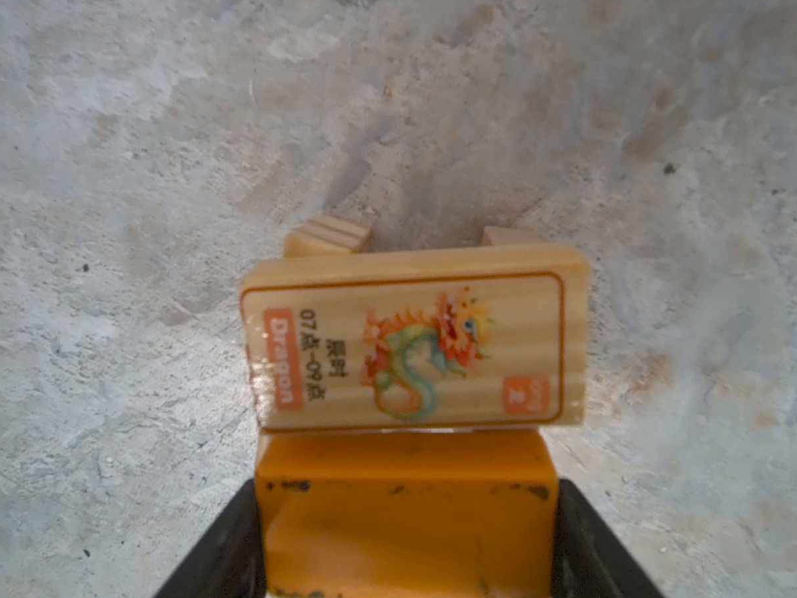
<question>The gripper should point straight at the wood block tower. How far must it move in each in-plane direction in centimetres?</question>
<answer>right 0.2 centimetres, up 3.9 centimetres</answer>
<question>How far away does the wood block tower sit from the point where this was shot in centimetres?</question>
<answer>7.8 centimetres</answer>
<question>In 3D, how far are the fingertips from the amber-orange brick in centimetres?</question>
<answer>1.3 centimetres</answer>
